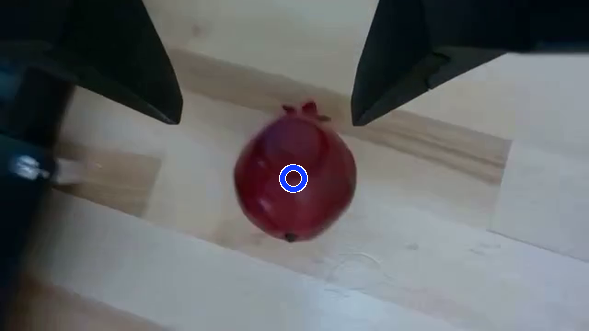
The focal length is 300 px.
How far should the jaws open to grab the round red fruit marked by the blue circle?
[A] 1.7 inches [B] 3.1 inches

A

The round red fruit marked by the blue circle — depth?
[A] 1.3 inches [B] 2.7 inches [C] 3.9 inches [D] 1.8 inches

C

